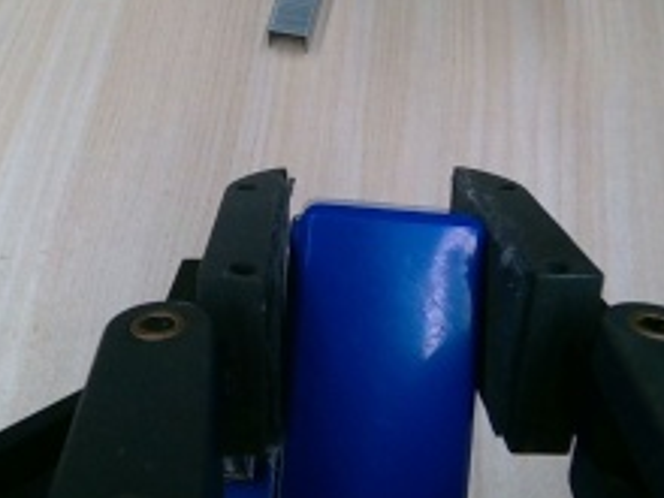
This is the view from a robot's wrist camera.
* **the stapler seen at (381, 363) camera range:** 8 centimeters.
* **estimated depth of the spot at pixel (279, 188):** 9 centimeters.
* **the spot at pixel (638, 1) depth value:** 21 centimeters.
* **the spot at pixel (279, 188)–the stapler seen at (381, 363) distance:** 3 centimeters.
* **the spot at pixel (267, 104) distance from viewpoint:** 19 centimeters.
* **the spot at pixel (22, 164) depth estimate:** 18 centimeters.
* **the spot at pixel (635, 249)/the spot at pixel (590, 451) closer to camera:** The spot at pixel (590, 451).
